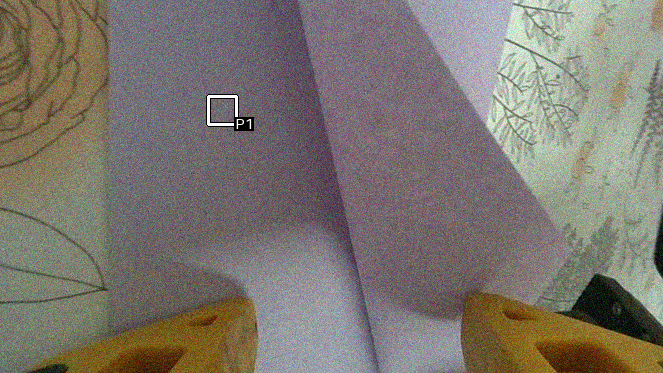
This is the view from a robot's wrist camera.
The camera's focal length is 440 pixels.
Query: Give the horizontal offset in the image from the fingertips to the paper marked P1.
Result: 2.5 cm to the left
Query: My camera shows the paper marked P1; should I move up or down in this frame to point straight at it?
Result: up
